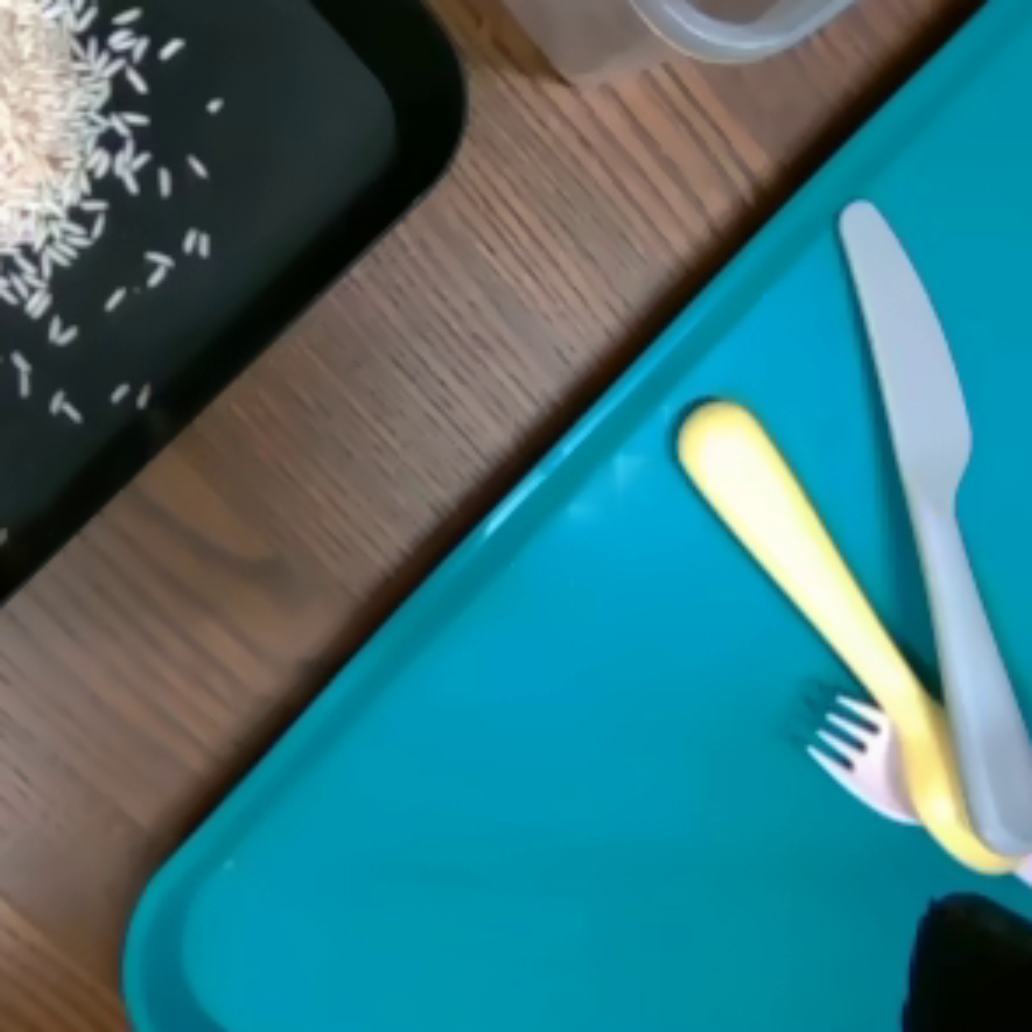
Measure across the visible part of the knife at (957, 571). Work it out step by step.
Physical size ≈ 18.0 cm
Opposite edges: (877, 209), (1021, 855)
Apparent size = √((1021 - 877)² + (855 - 209)²) = 662 px
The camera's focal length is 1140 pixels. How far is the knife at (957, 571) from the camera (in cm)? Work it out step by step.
Distance from the camera = focal length × physical size / apparent size = 1140 × 18.0 / 662 = 31.0 cm
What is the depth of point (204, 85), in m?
0.269
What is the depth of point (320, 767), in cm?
30.6
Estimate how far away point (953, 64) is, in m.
0.271
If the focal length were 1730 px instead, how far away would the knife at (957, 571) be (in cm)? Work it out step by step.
Distance from the camera = focal length × physical size / apparent size = 1730 × 18.0 / 662 = 47.0 cm
